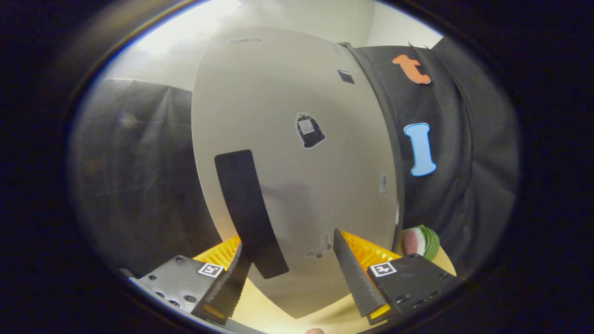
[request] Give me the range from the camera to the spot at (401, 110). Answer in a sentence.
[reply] The distance between the lens and the spot at (401, 110) is 607 mm.
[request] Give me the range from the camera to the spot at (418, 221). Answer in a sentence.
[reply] The distance between the lens and the spot at (418, 221) is 680 mm.
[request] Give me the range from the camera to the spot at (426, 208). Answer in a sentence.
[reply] The distance between the lens and the spot at (426, 208) is 640 mm.
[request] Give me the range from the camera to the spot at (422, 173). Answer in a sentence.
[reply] The distance between the lens and the spot at (422, 173) is 624 mm.
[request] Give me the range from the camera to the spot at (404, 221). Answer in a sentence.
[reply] The distance between the lens and the spot at (404, 221) is 737 mm.
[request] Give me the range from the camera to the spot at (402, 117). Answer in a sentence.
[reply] The distance between the lens and the spot at (402, 117) is 619 mm.
